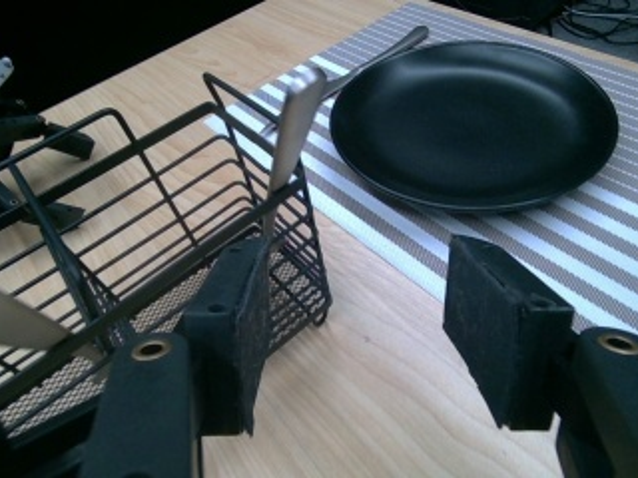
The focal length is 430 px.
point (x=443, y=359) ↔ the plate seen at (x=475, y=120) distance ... 21cm
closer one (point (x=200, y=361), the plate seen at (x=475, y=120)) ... point (x=200, y=361)
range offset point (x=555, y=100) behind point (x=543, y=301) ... 28cm
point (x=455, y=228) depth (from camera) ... 30cm
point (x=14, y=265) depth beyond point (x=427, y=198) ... 5cm
